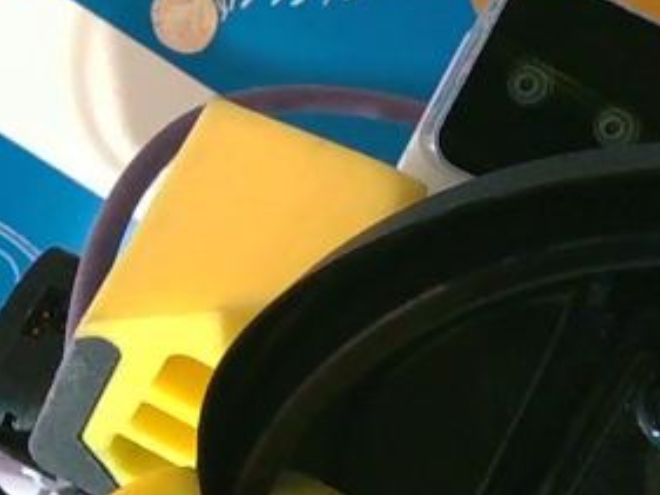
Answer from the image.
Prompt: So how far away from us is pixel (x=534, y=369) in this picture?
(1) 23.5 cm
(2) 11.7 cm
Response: 2

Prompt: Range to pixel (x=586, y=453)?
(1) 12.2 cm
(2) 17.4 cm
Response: 1

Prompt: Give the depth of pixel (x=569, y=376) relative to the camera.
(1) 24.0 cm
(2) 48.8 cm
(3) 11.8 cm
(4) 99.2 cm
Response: 3

